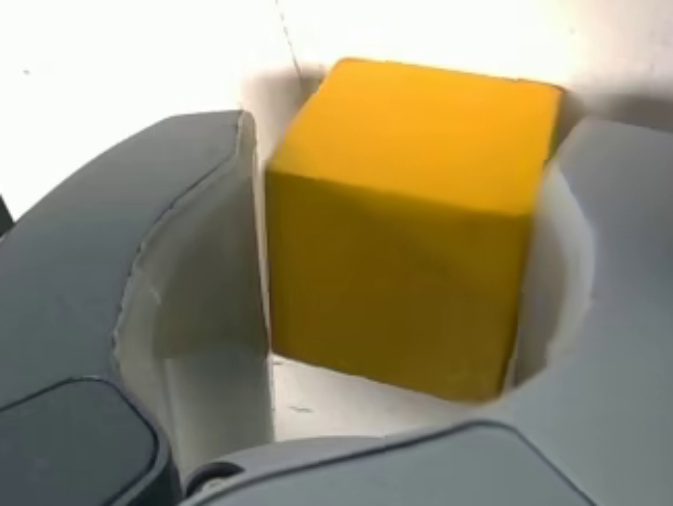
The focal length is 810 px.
How far away from the viewer does point 531,19 sit (metres)? 0.136 metres or so.
From the camera, how far is point 71,123 (metres)? It's about 0.181 metres away.
Give the pixel coordinates of the yellow cube. If it isn't there, say "None". 411,225
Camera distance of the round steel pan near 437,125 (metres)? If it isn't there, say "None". None
